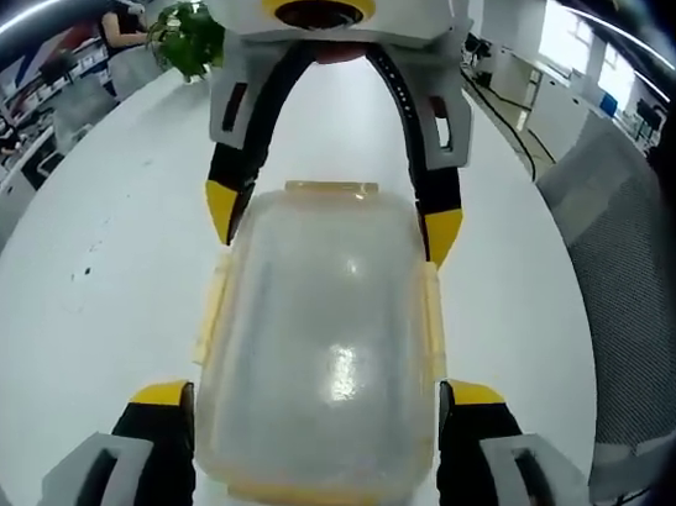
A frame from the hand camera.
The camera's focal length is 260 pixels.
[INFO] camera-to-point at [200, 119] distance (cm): 40.7
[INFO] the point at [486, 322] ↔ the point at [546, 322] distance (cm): 7.7
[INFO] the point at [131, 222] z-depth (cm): 25.7
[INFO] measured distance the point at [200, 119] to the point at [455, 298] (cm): 51.1
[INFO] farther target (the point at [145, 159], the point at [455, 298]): point at [145, 159]
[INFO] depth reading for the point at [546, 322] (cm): 18.4
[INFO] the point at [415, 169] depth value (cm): 11.6
